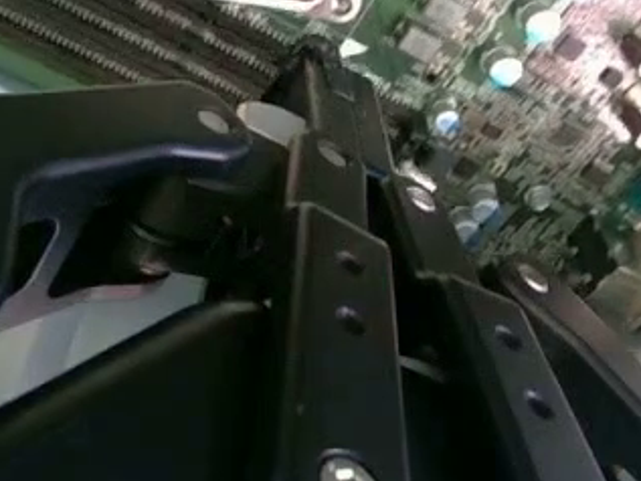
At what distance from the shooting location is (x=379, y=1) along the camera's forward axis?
20.4cm

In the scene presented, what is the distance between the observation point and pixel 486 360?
9.3cm

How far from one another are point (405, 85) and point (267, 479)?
0.168 metres

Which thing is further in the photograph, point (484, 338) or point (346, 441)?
point (484, 338)

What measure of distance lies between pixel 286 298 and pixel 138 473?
26 millimetres

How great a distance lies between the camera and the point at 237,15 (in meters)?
0.205

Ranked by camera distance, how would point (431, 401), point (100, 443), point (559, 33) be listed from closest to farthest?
point (100, 443) → point (431, 401) → point (559, 33)

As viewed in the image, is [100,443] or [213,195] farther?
[213,195]

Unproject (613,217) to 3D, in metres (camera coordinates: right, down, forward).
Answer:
(0.088, -0.008, 0.248)

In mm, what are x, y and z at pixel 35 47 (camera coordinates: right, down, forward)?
(-77, -52, 207)

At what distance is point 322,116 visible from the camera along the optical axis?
13.7 cm

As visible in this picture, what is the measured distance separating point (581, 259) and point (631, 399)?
5.54 inches

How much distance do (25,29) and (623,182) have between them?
0.176 m

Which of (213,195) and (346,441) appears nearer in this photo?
(346,441)

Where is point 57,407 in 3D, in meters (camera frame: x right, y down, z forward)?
(-0.023, 0.014, 0.069)

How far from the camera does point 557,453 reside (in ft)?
0.276

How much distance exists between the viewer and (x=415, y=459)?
0.085m

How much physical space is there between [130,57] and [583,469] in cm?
16.4

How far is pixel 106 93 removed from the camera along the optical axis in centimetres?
10.6

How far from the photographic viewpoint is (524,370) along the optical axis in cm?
9.5

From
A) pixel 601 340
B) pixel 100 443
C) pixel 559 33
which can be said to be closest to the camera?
pixel 100 443

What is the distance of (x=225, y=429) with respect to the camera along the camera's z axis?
0.076 m

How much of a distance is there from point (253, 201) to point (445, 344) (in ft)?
0.111
